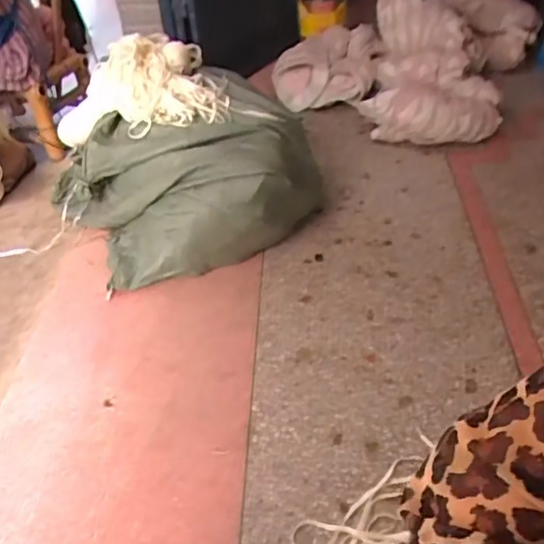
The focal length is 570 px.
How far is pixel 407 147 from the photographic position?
1.767 m

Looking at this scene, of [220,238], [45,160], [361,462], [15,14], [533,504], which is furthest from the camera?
[45,160]

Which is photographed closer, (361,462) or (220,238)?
(361,462)

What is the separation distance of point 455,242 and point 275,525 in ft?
2.873

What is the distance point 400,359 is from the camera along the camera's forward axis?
3.881ft

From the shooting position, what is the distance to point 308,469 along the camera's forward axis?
1.012 meters

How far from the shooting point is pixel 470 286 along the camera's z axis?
133.9cm

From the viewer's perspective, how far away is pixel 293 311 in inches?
50.66

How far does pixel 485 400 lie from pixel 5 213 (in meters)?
1.374

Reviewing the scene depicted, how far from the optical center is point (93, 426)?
109.9 centimetres

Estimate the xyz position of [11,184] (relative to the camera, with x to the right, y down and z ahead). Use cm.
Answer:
(-77.7, -26.0, 170.0)

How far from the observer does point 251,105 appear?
136.3 cm

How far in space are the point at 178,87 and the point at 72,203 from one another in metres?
0.409

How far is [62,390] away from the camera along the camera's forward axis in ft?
3.803

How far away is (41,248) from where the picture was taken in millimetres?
1515

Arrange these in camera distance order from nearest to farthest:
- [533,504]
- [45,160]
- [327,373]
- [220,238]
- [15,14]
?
[533,504] → [327,373] → [220,238] → [15,14] → [45,160]

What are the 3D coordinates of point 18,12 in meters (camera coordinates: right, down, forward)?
(-0.726, -0.743, 1.630)

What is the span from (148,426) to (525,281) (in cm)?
92.0

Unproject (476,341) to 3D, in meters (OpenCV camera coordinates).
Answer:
(0.438, 0.150, 1.218)

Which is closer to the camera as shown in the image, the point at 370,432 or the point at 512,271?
the point at 370,432

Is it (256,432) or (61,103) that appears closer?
(256,432)

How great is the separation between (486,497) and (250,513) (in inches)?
27.22

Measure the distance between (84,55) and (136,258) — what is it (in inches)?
36.25
